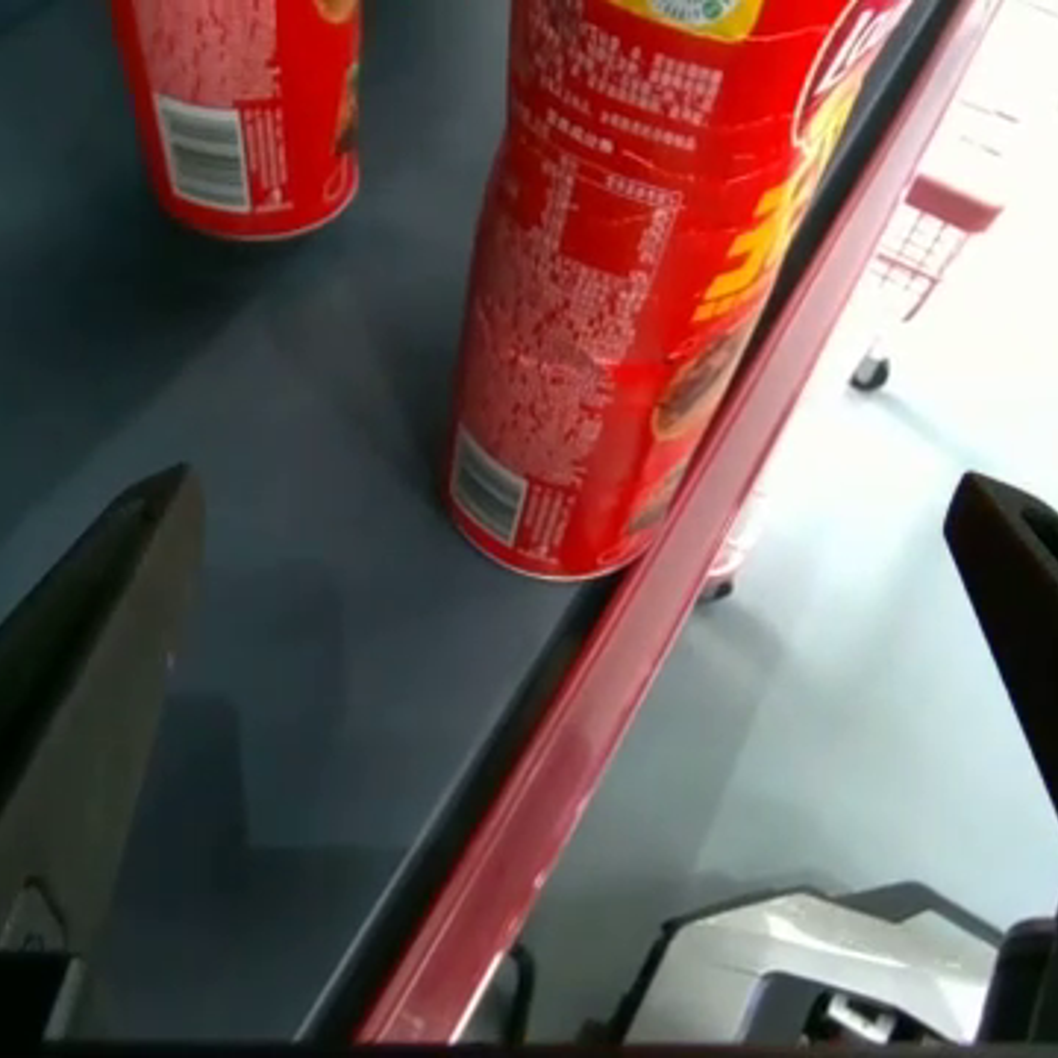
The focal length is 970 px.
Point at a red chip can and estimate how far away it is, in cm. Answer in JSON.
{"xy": [239, 63], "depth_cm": 24.1}
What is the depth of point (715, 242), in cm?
16.1
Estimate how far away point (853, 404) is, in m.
1.533
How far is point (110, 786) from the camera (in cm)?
9.4
